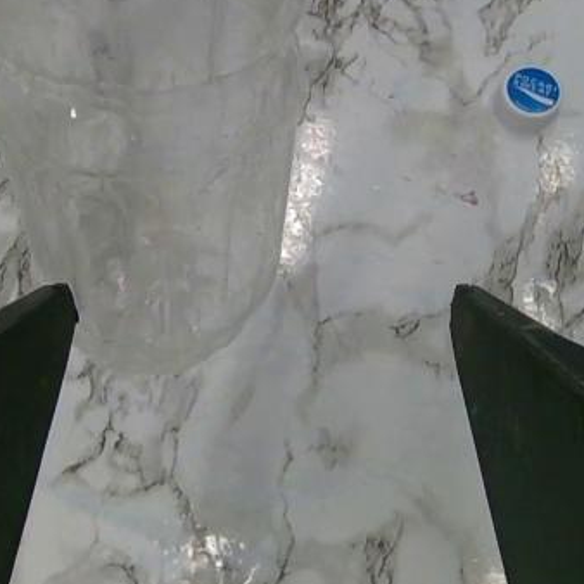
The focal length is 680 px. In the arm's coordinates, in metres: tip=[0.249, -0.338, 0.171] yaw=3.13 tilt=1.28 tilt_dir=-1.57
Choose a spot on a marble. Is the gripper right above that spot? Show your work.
Marble: at (289, 481)
Going straight down, the gripper lands at: (294, 400)
Offset right in the picture ≈ -0.003 m
Offset up in the picture ≈ -0.033 m
Picture right, in the arm's axes = (cos(yaw), sin(yaw)) = (cos(3.13), sin(3.13)) = (-1.000, 0.012)
Picture up, in the arm's axes = (-sin(yaw), cos(yaw)) = (-0.012, -1.000)
Move = offset right × picture right + offset up × picture up = -0.003 × (-1.000, 0.012) + (-0.033) × (-0.012, -1.000) = (0.003, 0.033) m
Target = tip + move = (0.249, -0.338) + (0.003, 0.033) = (0.252, -0.305) m
Length of the move = √(0.003² + 0.033²) = 0.033 m
Lined up (within 0.02 m)? 0.033 ≥ 0.02, so no
